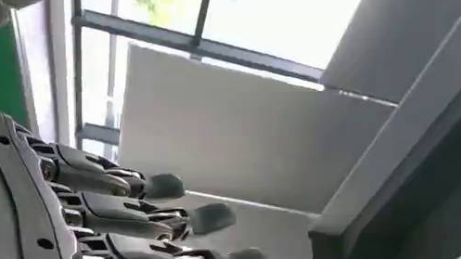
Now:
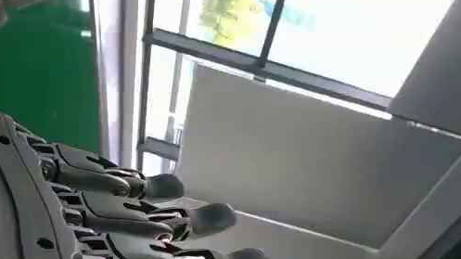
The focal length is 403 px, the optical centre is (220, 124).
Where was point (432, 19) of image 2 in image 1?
out of view
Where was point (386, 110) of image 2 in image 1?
[318, 81]
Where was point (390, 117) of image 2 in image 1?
[323, 88]
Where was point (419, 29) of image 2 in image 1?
[344, 2]
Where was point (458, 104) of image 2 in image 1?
[382, 72]
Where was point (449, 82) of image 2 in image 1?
[373, 52]
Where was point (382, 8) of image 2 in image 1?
out of view
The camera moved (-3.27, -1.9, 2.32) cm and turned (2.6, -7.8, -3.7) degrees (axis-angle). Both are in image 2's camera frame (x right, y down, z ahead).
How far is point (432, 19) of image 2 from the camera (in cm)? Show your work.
Same point in image 1: out of view, so can't triangulate
Estimated depth ≈ 217.4 cm
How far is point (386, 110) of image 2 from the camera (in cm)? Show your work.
Same point in image 1: (318, 81)
Lens distortion: small
With the camera's turn undone = (318, 81) rotated by (-2.6, 7.8, 3.7) degrees = (380, 106)
Shift in x = 380 - 386 = -6 px, too small to triangulate
Estimated depth ≈ 250.8 cm
